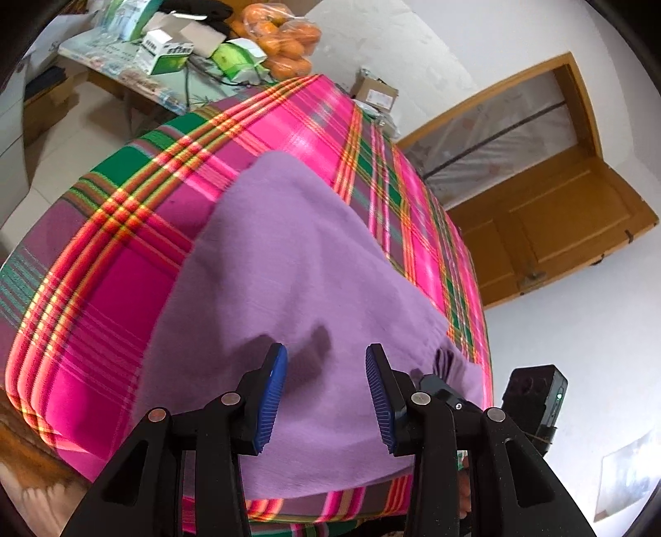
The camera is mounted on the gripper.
When the spot at pixel (398, 253) and the cardboard box at (374, 93) are compared by camera distance, the farther is the cardboard box at (374, 93).
From the viewpoint of this photo, the purple fleece garment at (289, 281) is 14.2 centimetres away.
The distance from the camera to the pink plaid tablecloth at (124, 281) is 10.1 centimetres.
Between the cardboard box at (374, 93) and the spot at pixel (398, 253), the distance is 116.3 centimetres.
The range from the camera to the spot at pixel (483, 134) is 136.1 centimetres.
By my estimate, the spot at pixel (150, 296) is 10.9 centimetres from the camera.
